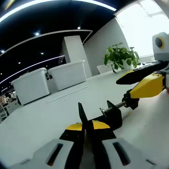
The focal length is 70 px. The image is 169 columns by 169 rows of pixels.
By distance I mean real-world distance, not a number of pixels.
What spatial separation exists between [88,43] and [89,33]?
0.725 metres

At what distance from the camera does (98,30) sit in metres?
2.834

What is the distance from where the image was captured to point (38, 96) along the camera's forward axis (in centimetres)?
64.1

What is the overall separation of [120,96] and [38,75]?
699 mm

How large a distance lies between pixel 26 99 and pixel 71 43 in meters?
3.071

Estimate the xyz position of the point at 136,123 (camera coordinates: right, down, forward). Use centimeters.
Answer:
(8.5, 6.5, 8.8)

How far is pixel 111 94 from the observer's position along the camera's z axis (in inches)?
10.10

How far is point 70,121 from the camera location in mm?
164

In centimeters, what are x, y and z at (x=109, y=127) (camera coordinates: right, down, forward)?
(3.0, 5.3, 7.6)

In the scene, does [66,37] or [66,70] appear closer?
[66,70]

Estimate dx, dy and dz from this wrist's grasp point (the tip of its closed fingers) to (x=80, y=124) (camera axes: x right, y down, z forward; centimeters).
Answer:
(-1.0, -0.1, -3.5)

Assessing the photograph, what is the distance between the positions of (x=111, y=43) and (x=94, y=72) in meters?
2.102

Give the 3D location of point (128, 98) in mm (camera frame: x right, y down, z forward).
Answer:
(71, 22, 104)

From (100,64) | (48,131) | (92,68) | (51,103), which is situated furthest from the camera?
(92,68)

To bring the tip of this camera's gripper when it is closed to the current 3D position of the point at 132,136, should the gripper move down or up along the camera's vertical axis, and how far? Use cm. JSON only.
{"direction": "down", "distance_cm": 2.0}

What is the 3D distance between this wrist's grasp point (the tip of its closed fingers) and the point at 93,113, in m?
0.055

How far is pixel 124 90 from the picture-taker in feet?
0.805

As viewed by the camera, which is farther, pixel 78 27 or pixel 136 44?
pixel 78 27

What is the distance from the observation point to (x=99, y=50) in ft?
10.882

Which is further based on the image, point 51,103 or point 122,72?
point 122,72

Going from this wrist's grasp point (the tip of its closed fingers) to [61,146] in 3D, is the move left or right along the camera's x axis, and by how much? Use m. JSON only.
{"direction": "left", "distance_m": 0.027}

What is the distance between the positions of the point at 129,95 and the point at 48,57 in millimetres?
5474

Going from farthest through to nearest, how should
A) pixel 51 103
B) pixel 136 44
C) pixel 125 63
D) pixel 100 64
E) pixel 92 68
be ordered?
pixel 92 68 > pixel 100 64 > pixel 136 44 > pixel 125 63 > pixel 51 103

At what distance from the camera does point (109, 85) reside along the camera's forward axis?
14.77 inches

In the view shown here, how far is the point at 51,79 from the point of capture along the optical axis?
0.755 metres

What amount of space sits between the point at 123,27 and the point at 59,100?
288.4 cm

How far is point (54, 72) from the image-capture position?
688 mm
